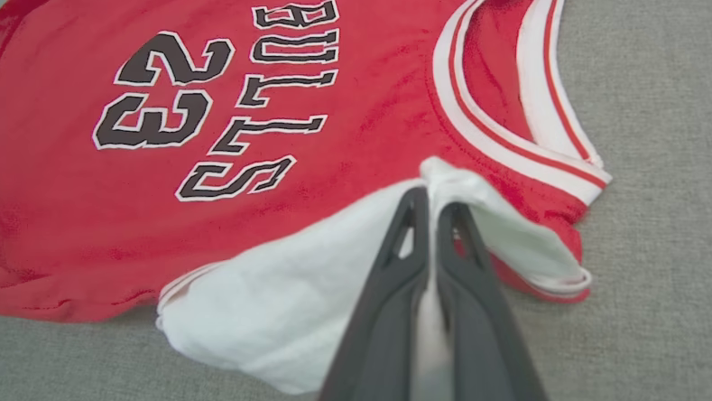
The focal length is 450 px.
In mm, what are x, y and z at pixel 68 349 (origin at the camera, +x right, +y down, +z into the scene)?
(-140, 73, 246)

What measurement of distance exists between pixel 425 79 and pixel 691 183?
0.456 ft

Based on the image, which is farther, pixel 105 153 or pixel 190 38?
pixel 190 38

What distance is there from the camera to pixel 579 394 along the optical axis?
15.8 cm

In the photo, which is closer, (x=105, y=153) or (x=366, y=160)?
(x=366, y=160)

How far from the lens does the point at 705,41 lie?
0.650 ft

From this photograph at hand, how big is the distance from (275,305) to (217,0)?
272 millimetres

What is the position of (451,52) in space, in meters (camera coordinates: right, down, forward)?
(0.051, -0.080, 0.231)

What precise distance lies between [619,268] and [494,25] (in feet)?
0.493

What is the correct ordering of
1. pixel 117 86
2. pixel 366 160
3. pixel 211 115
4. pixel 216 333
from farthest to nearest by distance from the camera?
pixel 117 86
pixel 211 115
pixel 366 160
pixel 216 333

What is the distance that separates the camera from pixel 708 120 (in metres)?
0.181

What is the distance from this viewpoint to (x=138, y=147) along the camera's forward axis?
0.935ft

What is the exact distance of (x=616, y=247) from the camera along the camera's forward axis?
0.565ft

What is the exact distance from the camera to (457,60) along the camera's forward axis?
0.739 ft

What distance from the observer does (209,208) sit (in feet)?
0.798

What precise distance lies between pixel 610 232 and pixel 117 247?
24.2cm

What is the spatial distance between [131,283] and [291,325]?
0.465ft

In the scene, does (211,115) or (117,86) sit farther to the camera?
(117,86)

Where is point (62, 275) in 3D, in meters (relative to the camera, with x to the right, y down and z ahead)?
(-0.149, 0.038, 0.255)

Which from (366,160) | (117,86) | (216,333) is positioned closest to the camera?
(216,333)

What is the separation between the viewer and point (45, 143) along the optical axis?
312mm

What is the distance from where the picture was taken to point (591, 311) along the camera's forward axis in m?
0.166

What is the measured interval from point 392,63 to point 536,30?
82mm
